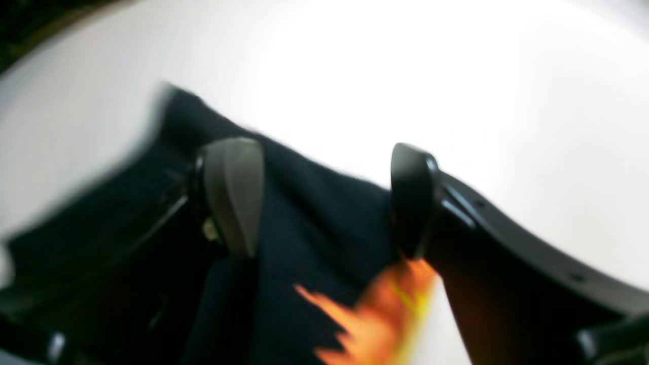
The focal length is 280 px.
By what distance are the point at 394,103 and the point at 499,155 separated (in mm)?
93

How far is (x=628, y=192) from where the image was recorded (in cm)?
18.1

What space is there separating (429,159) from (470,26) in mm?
300

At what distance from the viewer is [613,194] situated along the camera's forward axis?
0.18 metres

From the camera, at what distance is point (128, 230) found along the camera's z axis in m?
0.07

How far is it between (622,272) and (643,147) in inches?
4.30

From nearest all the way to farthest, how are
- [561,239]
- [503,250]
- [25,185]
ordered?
[503,250]
[561,239]
[25,185]

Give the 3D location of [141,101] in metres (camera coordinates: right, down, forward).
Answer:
(-0.184, -0.082, 0.277)

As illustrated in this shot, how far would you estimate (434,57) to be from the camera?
0.904 feet

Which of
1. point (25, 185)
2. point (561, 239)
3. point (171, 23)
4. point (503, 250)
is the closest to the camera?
point (503, 250)

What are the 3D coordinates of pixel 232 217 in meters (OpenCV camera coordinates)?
(-0.029, 0.011, 0.087)

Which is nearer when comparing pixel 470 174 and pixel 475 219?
pixel 475 219

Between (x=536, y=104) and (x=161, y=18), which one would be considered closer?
(x=536, y=104)

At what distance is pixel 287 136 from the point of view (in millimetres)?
233

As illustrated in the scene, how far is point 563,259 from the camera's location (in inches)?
2.22

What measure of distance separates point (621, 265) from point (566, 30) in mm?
257

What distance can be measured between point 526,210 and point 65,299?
8.67 inches

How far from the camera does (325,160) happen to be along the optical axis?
21.5 cm

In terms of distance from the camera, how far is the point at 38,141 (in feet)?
0.85

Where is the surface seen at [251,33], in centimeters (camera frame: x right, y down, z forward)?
(-8.8, -17.7, 32.7)

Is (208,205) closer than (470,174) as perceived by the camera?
Yes

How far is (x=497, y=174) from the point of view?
0.20 metres

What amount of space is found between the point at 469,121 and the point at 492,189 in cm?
6.5
